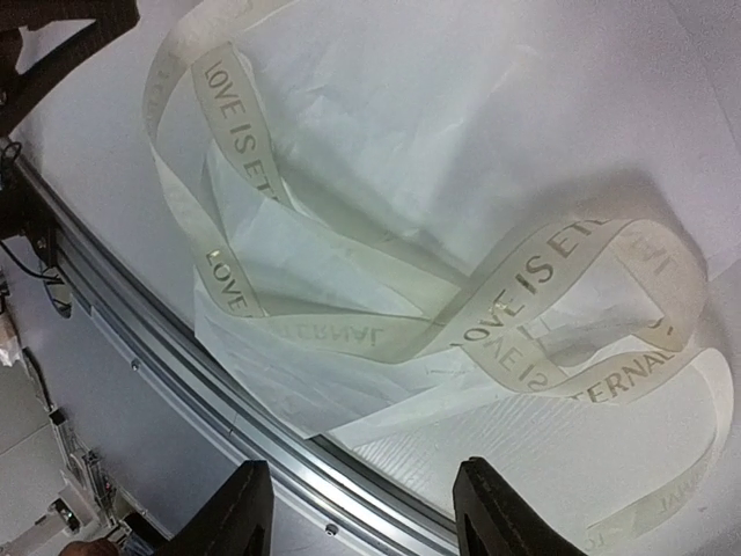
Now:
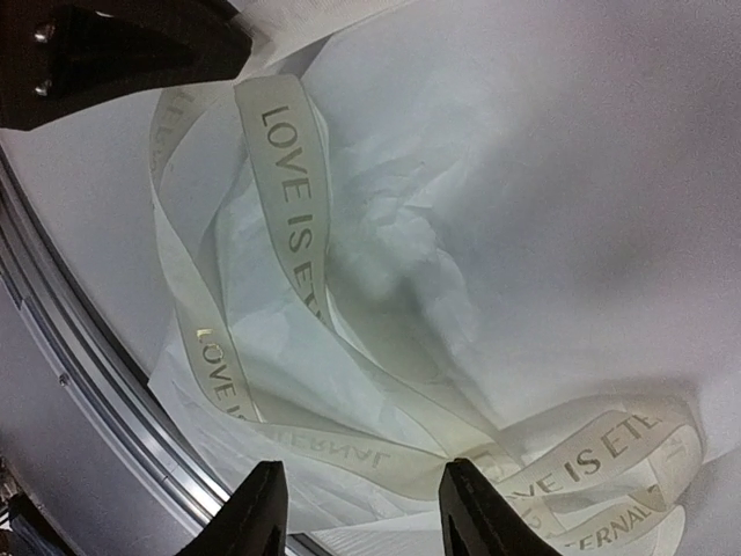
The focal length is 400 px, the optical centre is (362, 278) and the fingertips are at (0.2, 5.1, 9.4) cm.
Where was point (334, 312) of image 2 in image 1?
[292, 197]
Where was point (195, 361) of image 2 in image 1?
[209, 284]
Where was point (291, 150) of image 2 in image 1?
[224, 85]
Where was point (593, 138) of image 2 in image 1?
out of view
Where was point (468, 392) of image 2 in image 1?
[423, 242]
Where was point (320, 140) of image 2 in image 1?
[244, 72]
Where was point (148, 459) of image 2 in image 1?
[211, 414]
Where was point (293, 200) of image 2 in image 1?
[231, 117]
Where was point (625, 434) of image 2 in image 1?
[574, 234]
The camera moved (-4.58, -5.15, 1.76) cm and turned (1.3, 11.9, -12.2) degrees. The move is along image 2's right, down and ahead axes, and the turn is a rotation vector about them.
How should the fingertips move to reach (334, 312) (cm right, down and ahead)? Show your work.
In image 1: (292, 197)
Lens distortion: small
With the camera's turn undone = (292, 197) rotated by (-1.3, -11.9, 12.2) degrees = (222, 179)
Parallax in y = 179 - 312 = -133 px
Pixels from centre = 179 - 278 = -99 px
Depth = (focal length × move down - pixels from centre × move ahead) / parallax = (400 × (-5.15) - (-99) × 1.76) / (-133) = (-2060 - (-174.24)) / (-133) = -1885.76 / (-133) = 14.2 cm
Right of the camera = (x - centre x) × depth / focal length = (334 - 362) × 14.2 / 400 = -1.0 cm
Down from the camera = (y - centre y) × depth / focal length = (312 - 278) × 14.2 / 400 = 1.2 cm
Offset = (right, down, depth) - fingertips = (-1.0, 1.2, 14.2) - (0.2, 5.1, 9.4) = (-1.2, -3.9, 4.8) cm
Between the fingers? no
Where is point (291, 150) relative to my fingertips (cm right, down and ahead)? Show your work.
In image 1: (224, 85)
Lens distortion: too large to triangulate
Depth by eye ≈ 11.7 cm
Right of the camera ≈ -2.2 cm
Down from the camera ≈ -3.9 cm
Offset = (right, down, depth) - fingertips = (-2.2, -3.9, 11.7) - (0.2, 5.1, 9.4) = (-2.4, -9.0, 2.3) cm
Between the fingers? no
